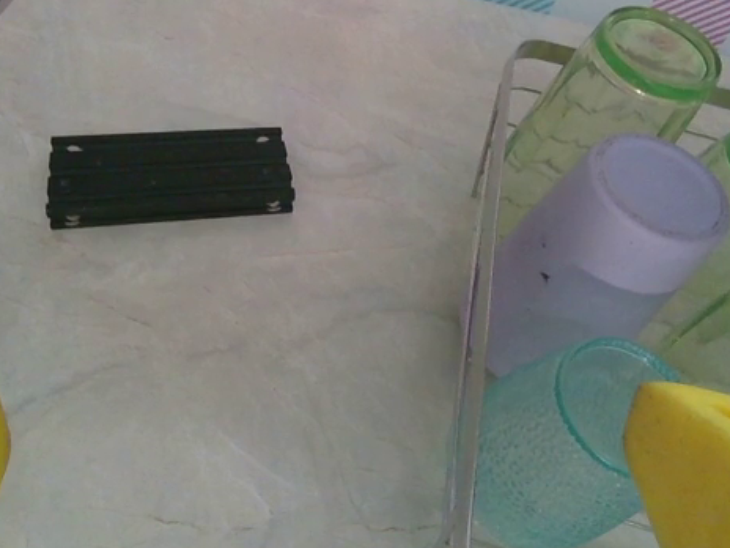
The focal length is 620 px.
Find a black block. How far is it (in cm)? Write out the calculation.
Location: (170, 178)
Edges: (47, 184), (290, 167)
Span in the image = √((290 − 47)² + (184 − 167)²) = 244 px
Actual span ≈ 15.0 cm
Depth = focal length × actual span ÷ span in the image = 620 × 15.0 ÷ 244 = 38.1 cm
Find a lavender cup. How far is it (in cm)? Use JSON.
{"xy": [603, 232], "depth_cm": 24.2}
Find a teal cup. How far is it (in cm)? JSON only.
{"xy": [556, 452], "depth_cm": 22.0}
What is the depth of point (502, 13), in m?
0.586
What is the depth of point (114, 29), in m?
0.494
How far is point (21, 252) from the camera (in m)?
0.361
